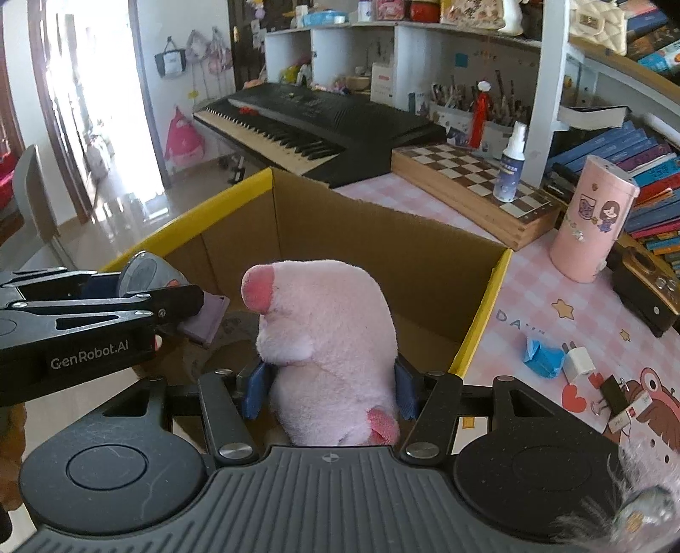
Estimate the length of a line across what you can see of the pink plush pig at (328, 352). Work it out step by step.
Actual size: about 5.5 cm
Edges: (259, 355), (397, 351)
Size in the image = sqrt((397 - 259)^2 + (355 - 351)^2) = 138 px
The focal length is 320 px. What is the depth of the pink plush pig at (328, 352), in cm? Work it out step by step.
Depth = focal length * actual size / size in the image = 320 * 5.5 / 138 = 12.8 cm
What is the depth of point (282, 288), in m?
0.122
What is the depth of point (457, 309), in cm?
25.3
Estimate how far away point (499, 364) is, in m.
0.262
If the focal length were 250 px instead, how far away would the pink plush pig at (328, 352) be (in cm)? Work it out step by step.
Depth = focal length * actual size / size in the image = 250 * 5.5 / 138 = 10.0 cm
